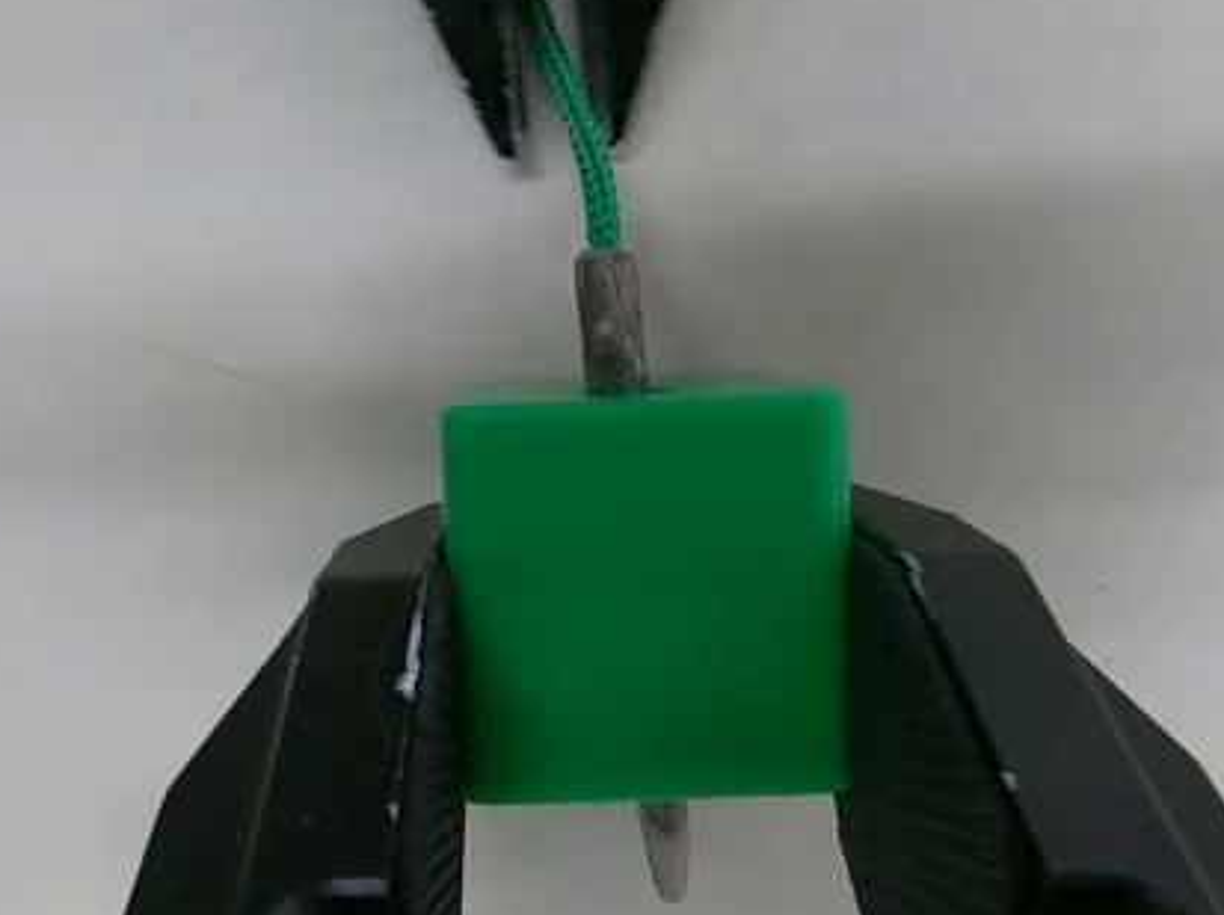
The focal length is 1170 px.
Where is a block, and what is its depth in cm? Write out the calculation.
Position in the image: (650, 549)
Opposite edges: (644, 396), (655, 796)
Span in the image = √((655 − 644)² + (796 − 396)²) = 400 px
Real span ≈ 2.8 cm
Depth = focal length × real span ÷ span in the image = 1170 × 2.8 ÷ 400 = 8.2 cm
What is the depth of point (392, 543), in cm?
8.5
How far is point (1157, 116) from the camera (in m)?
0.102
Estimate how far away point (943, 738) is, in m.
0.065
